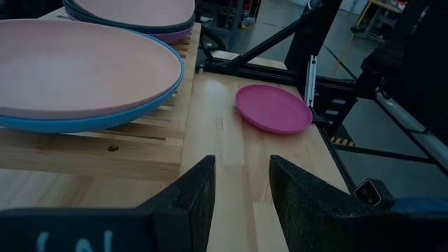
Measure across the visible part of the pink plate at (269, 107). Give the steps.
Real size: about 19.7 cm
Edge pixels: (236, 94), (309, 124)
Size in the image = sqrt((309 - 236)^2 + (124 - 94)^2) = 79 px
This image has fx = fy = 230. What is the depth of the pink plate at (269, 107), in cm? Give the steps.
Distance = focal length * real size / size in the image = 230 * 19.7 / 79 = 57.4 cm
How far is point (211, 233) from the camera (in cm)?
31.5
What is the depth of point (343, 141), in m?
2.06
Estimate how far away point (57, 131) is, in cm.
15.2
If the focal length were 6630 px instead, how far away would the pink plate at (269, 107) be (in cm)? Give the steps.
Distance = focal length * real size / size in the image = 6630 * 19.7 / 79 = 1653.3 cm
